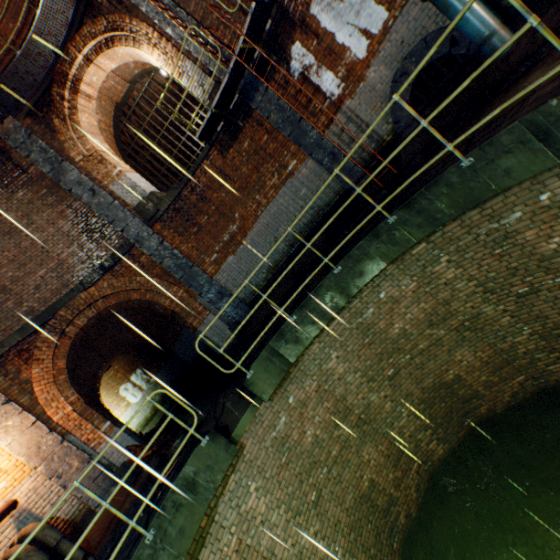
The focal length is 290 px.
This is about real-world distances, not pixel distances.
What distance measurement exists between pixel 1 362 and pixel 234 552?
6.91 metres

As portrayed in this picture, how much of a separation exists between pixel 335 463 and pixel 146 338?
14.8m

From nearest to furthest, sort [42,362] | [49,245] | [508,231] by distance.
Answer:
[508,231] → [42,362] → [49,245]

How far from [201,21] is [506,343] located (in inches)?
417

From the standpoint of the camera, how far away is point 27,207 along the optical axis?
875cm

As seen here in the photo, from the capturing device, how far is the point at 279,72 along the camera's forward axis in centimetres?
759

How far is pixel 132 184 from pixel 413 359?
952 centimetres

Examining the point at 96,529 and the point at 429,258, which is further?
the point at 96,529

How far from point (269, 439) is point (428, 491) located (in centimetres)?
409

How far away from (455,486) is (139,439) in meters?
8.16

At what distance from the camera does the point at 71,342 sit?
8.08m

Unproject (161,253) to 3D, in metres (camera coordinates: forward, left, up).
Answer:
(9.18, 3.72, 0.84)

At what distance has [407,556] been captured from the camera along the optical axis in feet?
20.8

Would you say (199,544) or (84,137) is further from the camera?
(84,137)

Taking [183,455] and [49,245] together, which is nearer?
[183,455]

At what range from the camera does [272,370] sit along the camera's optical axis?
619 cm

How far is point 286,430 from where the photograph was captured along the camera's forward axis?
6290mm

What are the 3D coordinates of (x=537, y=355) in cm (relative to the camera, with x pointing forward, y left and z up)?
(580, -514, -151)

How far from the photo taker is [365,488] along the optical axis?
21.2ft

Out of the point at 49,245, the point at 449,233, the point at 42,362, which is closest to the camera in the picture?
the point at 449,233

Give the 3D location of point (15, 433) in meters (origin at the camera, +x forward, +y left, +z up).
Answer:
(6.47, 5.80, -3.35)

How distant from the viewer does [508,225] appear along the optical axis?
451 centimetres

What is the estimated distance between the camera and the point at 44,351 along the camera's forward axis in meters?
7.59
